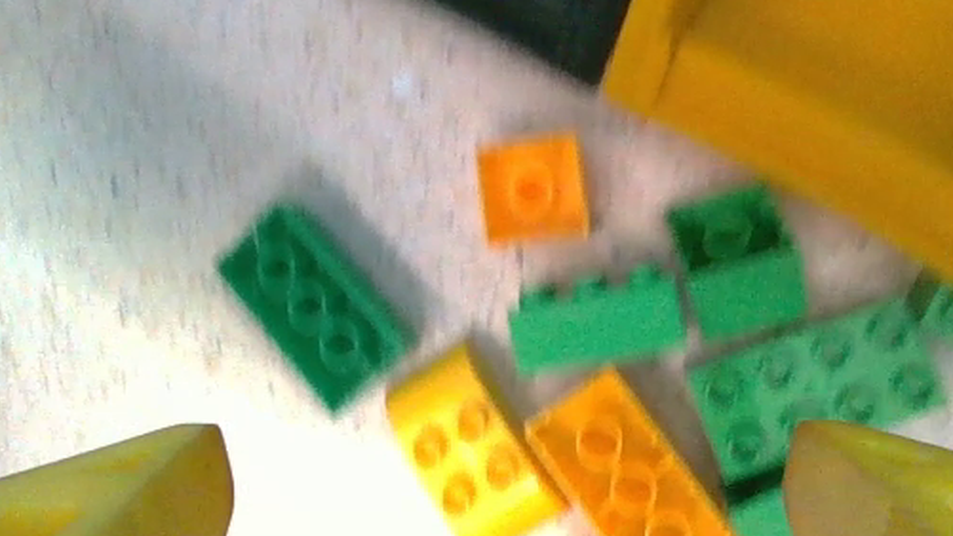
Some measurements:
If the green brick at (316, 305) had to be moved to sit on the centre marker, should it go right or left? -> right
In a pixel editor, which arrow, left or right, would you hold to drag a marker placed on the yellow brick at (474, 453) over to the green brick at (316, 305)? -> left
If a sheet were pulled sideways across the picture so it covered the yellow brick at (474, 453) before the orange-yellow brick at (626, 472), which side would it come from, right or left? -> left
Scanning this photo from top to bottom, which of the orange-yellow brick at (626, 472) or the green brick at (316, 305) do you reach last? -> the orange-yellow brick
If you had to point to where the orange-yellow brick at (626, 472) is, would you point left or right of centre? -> right
